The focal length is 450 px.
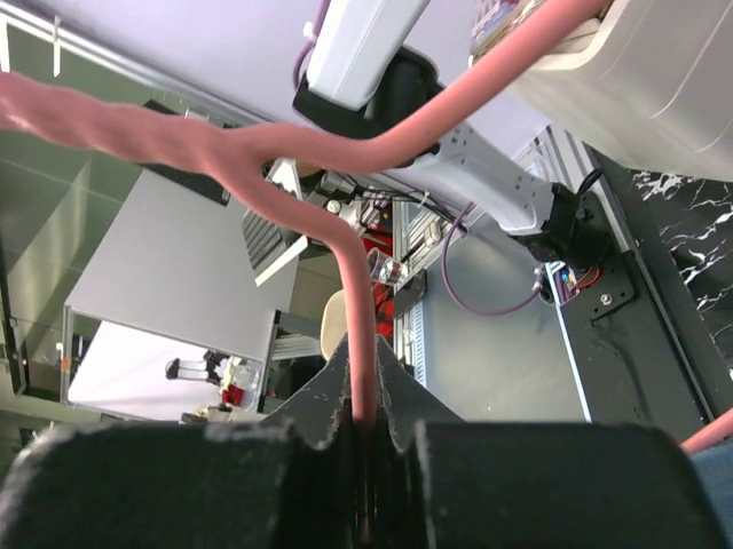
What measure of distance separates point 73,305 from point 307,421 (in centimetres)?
234.6

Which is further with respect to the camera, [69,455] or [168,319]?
[168,319]

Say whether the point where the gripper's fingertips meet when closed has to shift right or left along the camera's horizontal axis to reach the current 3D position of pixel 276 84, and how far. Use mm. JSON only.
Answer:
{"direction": "left", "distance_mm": 160}

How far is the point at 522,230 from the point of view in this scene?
550 mm

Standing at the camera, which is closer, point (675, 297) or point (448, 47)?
point (675, 297)

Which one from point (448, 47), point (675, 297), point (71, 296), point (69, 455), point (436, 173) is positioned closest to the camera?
point (69, 455)

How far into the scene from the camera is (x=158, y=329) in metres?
2.139

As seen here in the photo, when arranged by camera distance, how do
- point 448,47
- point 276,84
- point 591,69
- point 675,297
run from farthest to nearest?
point 276,84
point 448,47
point 675,297
point 591,69

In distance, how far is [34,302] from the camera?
4.020 m

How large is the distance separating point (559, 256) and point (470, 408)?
31.6cm

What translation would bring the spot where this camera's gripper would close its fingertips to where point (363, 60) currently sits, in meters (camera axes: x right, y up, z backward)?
(-0.004, 0.179, -0.175)

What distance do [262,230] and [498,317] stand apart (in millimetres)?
547

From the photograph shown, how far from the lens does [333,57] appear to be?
0.327 meters

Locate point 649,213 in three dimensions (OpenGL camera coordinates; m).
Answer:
(0.361, 0.086, -0.575)

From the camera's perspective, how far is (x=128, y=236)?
2.250m

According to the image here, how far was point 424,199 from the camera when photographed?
0.935m

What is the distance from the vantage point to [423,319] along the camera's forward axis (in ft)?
3.289

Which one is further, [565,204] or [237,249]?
[237,249]

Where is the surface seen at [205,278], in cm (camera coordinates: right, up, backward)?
(-87.0, 0.4, -235.4)

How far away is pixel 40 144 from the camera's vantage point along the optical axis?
2717 mm

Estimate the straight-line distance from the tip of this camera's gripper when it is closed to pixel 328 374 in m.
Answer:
0.049

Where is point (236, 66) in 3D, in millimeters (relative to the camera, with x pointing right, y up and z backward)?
(-224, 355, -742)

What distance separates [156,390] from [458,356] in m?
2.707

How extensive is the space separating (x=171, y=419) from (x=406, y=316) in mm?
2475

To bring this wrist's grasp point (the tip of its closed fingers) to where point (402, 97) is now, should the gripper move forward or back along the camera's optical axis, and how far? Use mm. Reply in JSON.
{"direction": "forward", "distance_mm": 233}

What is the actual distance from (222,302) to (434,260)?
161.2 centimetres

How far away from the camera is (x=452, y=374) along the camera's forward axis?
836 mm
